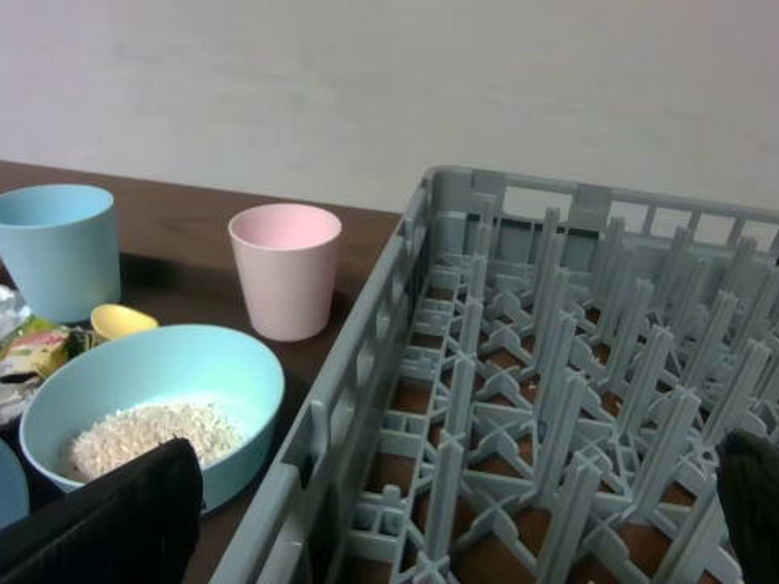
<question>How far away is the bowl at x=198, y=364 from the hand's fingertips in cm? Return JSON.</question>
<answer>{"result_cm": 27.0}</answer>
